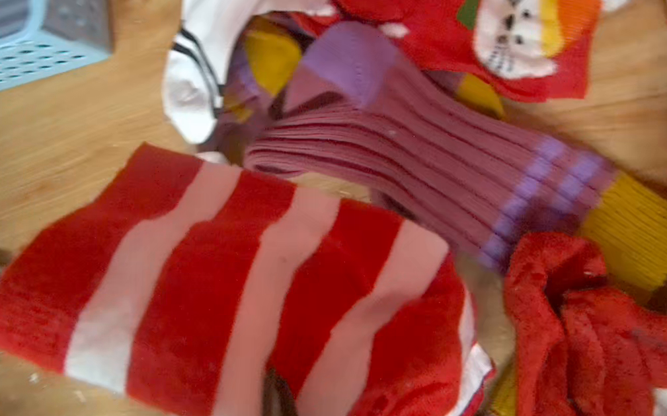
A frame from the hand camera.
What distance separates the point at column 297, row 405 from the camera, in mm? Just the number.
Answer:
91
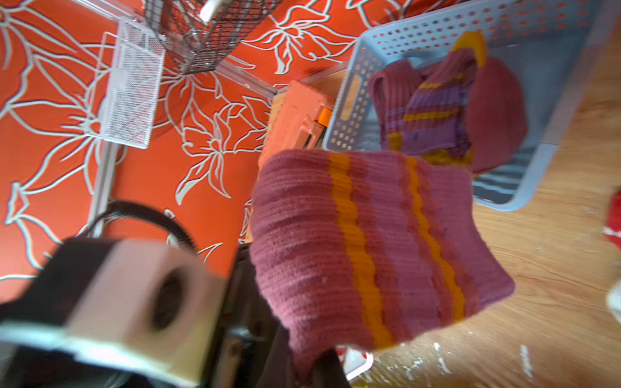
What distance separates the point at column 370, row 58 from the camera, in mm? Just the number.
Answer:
414
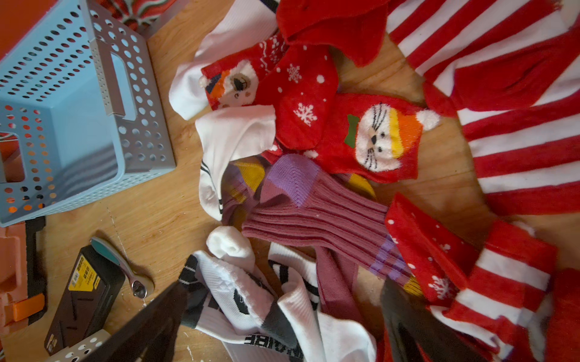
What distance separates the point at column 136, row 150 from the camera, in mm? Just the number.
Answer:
239
